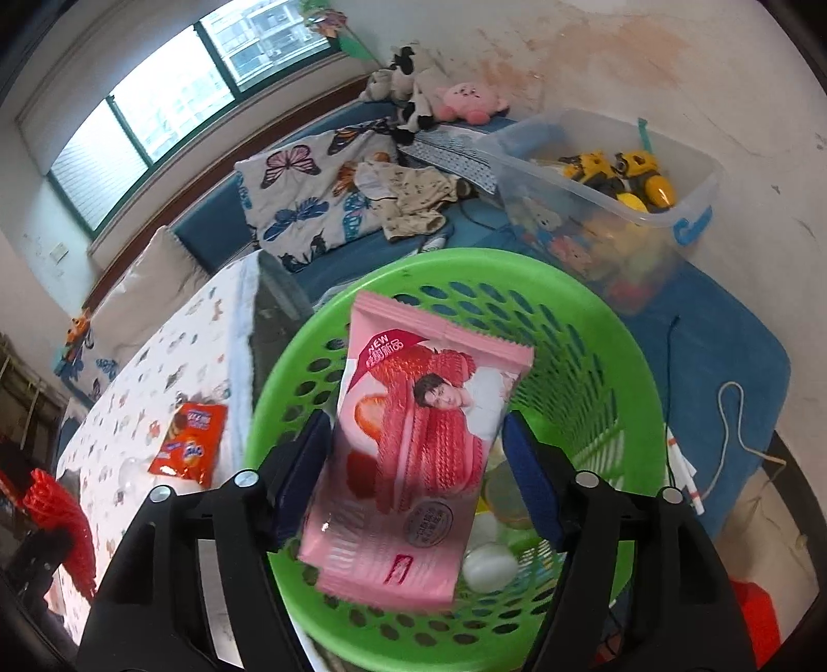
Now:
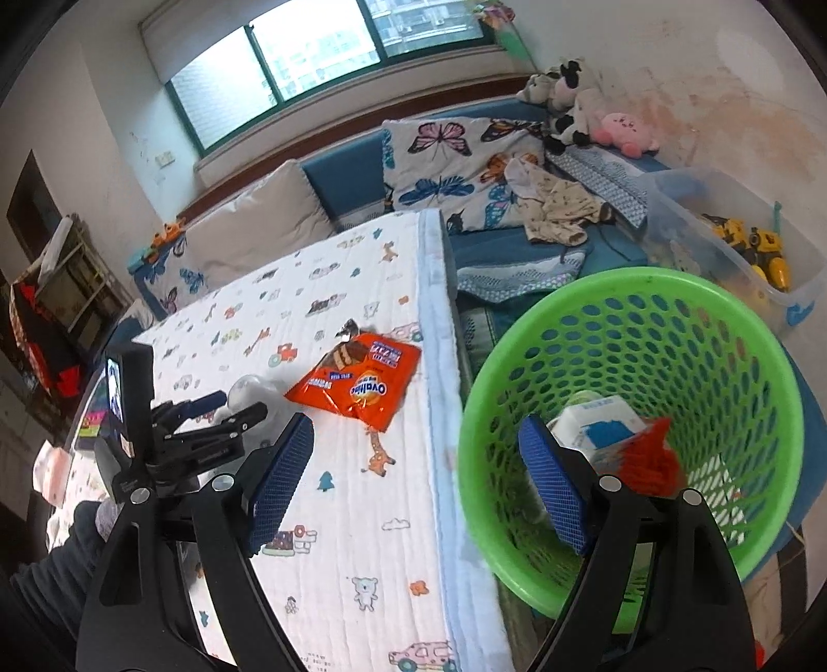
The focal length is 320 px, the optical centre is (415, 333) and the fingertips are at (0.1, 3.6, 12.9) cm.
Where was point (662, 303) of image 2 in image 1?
[437, 292]
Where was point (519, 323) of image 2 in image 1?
[278, 363]
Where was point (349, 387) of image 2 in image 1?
[181, 454]
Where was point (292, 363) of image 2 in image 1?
[158, 438]
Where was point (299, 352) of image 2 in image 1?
[161, 427]
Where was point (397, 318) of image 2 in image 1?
[216, 378]
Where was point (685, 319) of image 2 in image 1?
[474, 300]
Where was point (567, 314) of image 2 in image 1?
[331, 338]
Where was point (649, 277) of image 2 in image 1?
[404, 270]
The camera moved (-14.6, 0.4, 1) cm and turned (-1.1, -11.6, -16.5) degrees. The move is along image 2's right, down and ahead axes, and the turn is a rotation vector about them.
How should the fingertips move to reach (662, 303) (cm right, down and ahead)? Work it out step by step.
Same point in image 1: (437, 292)
Lens distortion: too large to triangulate
Estimated depth ≈ 21.9 cm
Right of the camera ≈ 21.7 cm
Down from the camera ≈ -2.6 cm
From the fingertips = (right, down, depth) - fingertips = (21.7, -2.6, 21.9) - (0.1, 3.6, 12.9) = (21.6, -6.2, 9.0) cm
Is that point where the fingertips would close? no
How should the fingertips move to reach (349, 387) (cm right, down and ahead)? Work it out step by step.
Same point in image 1: (181, 454)
Lens distortion: too large to triangulate
Estimated depth ≈ 27.1 cm
Right of the camera ≈ -5.8 cm
Down from the camera ≈ 4.7 cm
From the fingertips = (right, down, depth) - fingertips = (-5.8, 4.7, 27.1) - (0.1, 3.6, 12.9) = (-5.9, 1.1, 14.2) cm
Is that point where the fingertips would close? no
